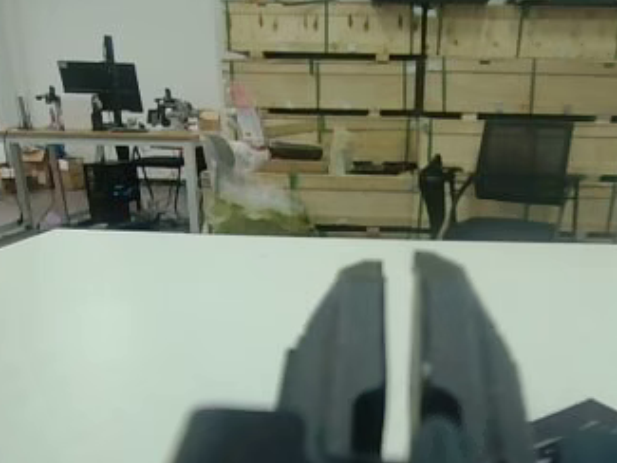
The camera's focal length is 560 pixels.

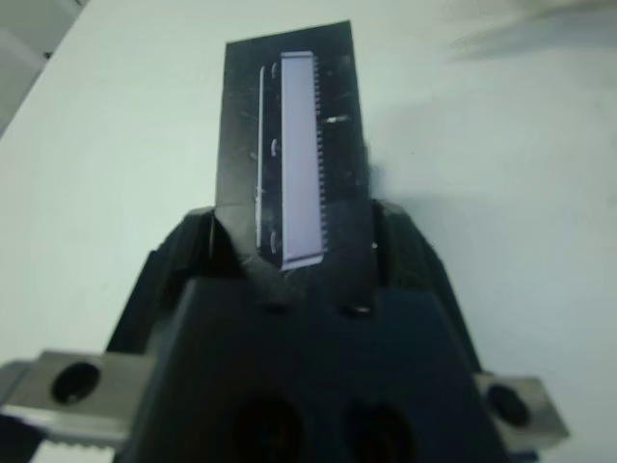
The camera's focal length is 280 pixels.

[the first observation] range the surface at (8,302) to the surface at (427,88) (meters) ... 2.6
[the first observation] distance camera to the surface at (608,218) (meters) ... 2.6
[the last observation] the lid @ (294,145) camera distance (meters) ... 0.1
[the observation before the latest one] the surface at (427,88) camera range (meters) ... 2.9
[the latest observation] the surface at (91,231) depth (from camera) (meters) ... 0.3
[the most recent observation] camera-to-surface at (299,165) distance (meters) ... 0.1
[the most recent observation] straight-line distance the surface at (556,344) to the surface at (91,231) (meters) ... 0.4
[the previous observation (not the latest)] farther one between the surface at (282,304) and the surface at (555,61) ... surface at (555,61)
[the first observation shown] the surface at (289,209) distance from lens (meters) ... 2.5
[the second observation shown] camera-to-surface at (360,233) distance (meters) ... 0.1
